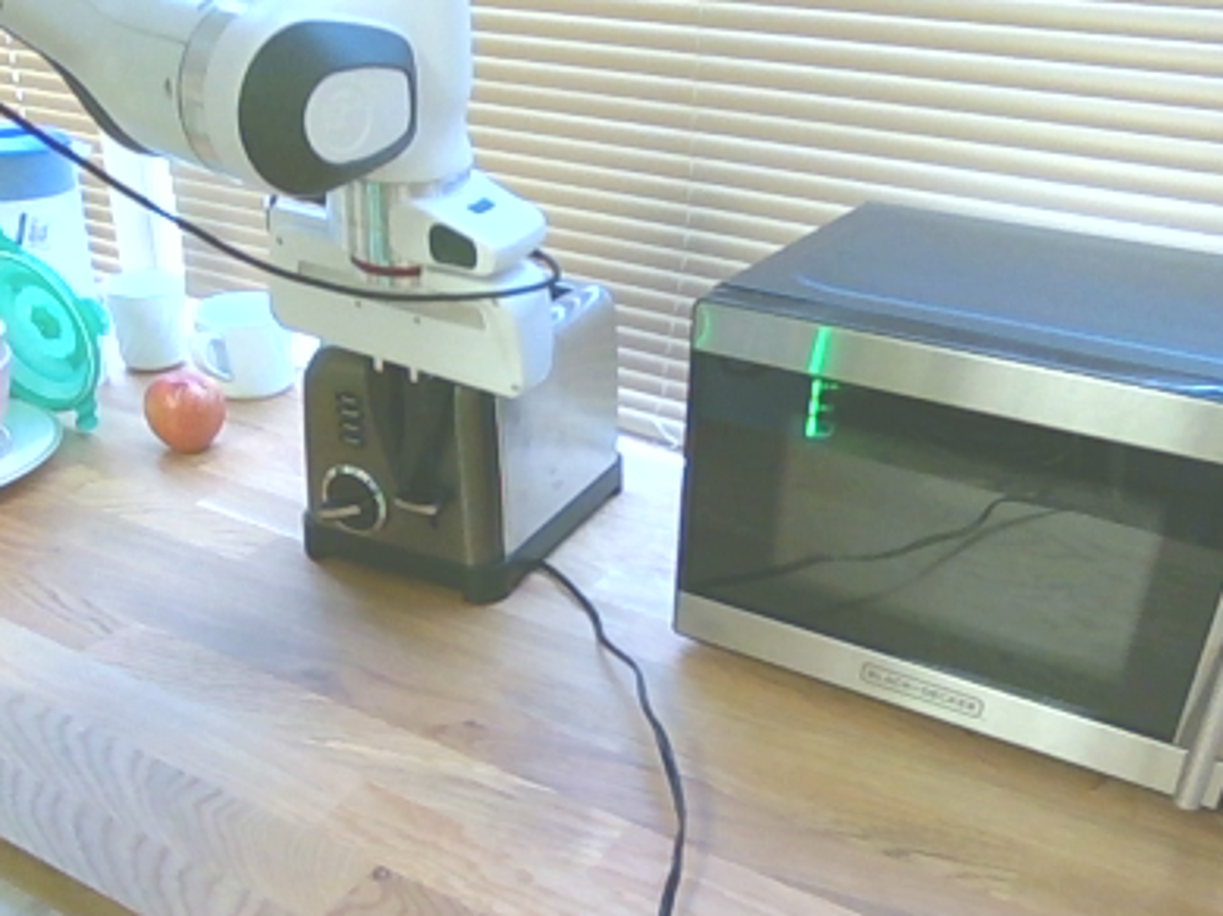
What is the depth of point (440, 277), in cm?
71.9
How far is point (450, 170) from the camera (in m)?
0.701
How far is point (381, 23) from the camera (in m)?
0.626
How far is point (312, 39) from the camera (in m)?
0.593
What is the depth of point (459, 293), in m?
0.729
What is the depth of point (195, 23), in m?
0.610
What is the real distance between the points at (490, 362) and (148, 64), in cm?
24.1
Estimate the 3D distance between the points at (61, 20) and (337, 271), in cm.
20.9
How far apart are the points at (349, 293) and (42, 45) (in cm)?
21.8
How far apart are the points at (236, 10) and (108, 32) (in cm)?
8.1
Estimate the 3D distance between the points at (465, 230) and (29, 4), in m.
0.238
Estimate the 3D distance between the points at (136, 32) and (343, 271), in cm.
18.4
